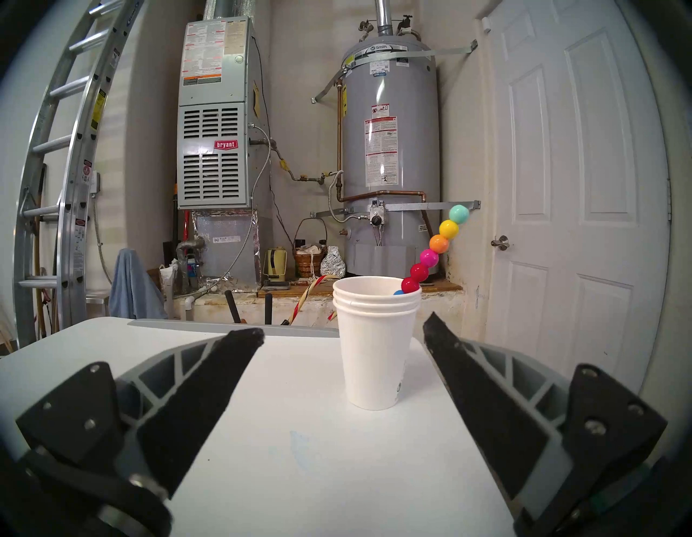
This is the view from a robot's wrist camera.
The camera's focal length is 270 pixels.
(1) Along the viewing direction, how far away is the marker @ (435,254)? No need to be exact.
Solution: 24 cm, roughly.
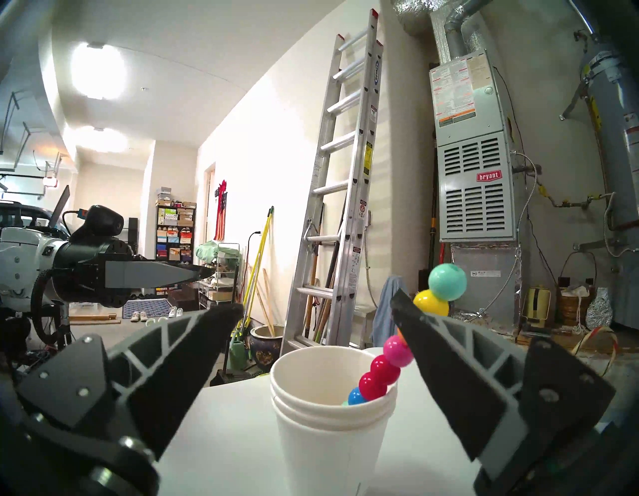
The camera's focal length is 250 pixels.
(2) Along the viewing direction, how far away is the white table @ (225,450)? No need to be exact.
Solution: 21 cm, roughly.
